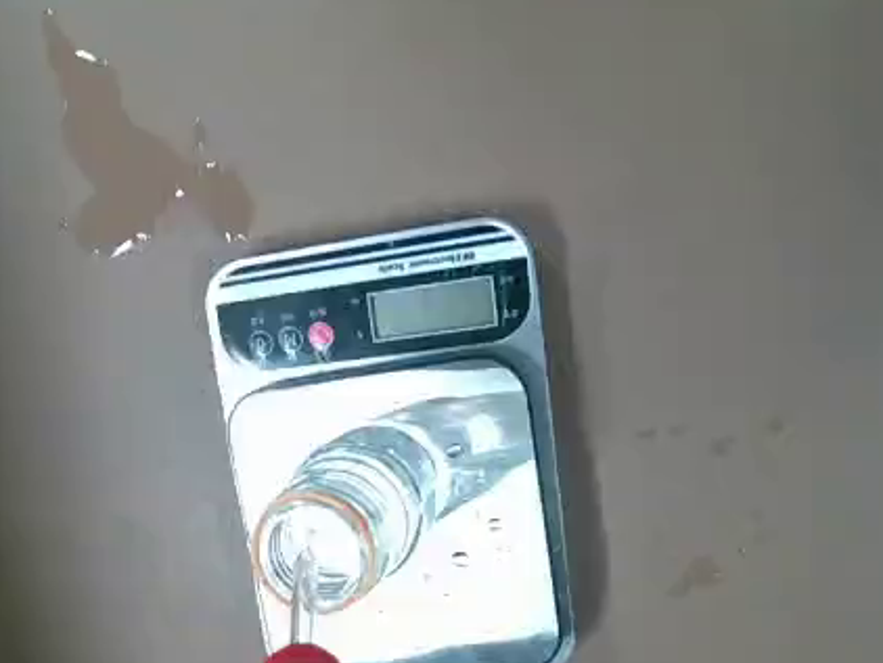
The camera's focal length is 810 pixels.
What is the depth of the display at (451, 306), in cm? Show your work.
Actual span ≈ 5.2 cm
Opposite edges: (374, 318), (494, 300)
Span in pixels = √((494 − 374)² + (318 − 300)²) = 121 px
Depth = focal length × actual span ÷ span in pixels = 810 × 5.2 ÷ 121 = 34.8 cm
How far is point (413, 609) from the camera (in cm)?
36.4
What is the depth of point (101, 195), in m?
0.40
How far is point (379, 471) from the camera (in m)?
0.28
